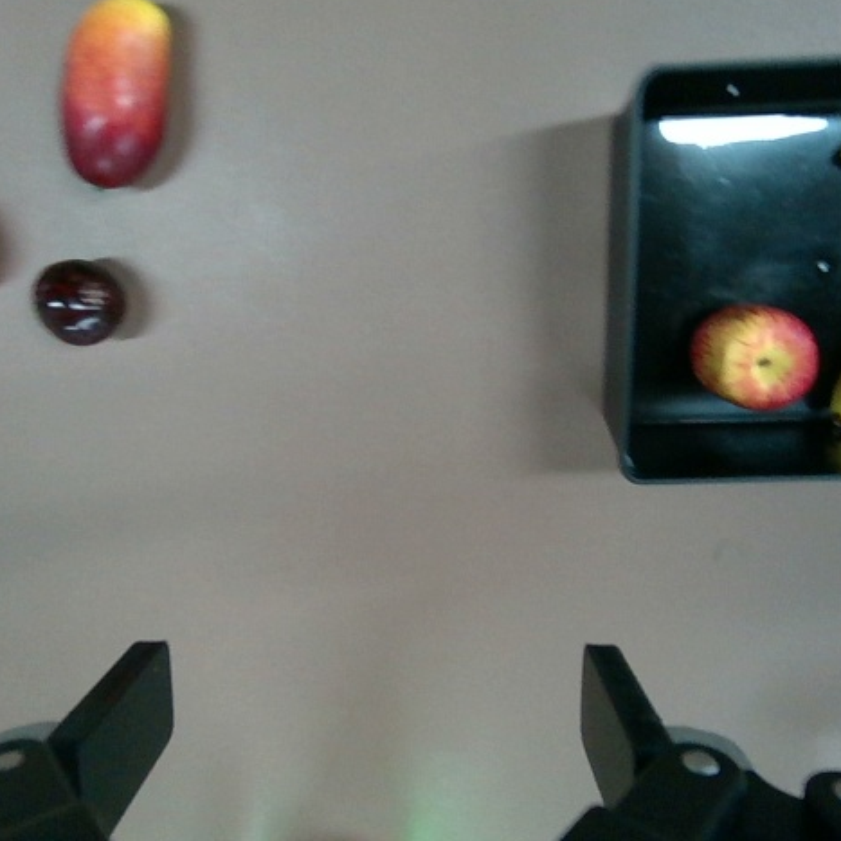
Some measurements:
Q: camera frame is x right, y up, z backward. where is the apple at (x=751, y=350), in cm?
A: (21.2, 4.2, -44.5)
